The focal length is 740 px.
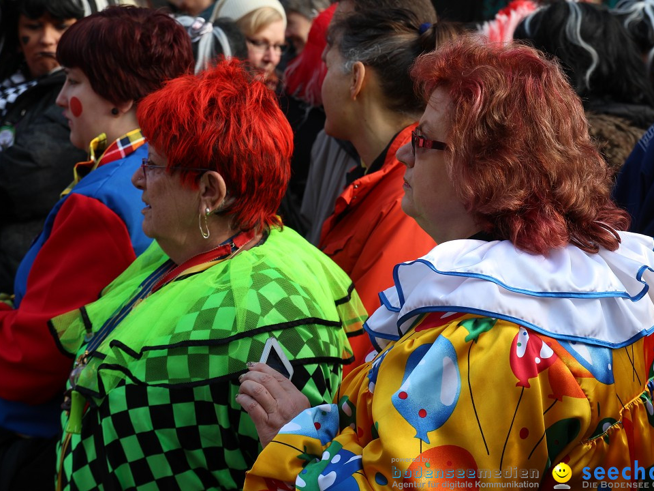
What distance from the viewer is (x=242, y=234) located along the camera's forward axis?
7.34ft

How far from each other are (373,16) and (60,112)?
1447 mm

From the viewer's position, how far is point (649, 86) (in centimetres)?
335

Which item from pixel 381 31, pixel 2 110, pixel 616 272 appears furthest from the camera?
pixel 2 110

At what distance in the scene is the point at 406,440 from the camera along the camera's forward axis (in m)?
1.34

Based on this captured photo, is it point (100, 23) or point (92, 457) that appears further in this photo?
point (100, 23)

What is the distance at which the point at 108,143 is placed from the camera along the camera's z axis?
2.82 m

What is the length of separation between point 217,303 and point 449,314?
0.73 meters

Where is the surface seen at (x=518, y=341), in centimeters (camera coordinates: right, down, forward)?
(36, 18, 137)

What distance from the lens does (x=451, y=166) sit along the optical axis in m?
1.61

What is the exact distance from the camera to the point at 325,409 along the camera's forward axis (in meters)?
1.62

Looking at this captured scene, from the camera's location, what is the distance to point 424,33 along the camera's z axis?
9.17 ft

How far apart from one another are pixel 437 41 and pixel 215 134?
41.2 inches

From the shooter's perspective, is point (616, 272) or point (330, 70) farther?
point (330, 70)

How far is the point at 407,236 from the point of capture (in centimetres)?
253

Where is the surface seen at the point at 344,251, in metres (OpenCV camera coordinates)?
(0.06, 0.02, 2.75)

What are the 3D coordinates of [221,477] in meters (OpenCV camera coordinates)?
(-0.28, 0.61, 1.95)

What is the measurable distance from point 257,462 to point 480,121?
858mm

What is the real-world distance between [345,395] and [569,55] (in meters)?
2.24

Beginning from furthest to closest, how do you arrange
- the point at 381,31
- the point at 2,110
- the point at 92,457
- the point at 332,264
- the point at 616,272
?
the point at 2,110 > the point at 381,31 > the point at 332,264 > the point at 92,457 > the point at 616,272

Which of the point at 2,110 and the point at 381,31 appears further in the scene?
the point at 2,110

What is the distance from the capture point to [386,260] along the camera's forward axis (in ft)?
8.20

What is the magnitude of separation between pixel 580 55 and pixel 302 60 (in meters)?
1.64
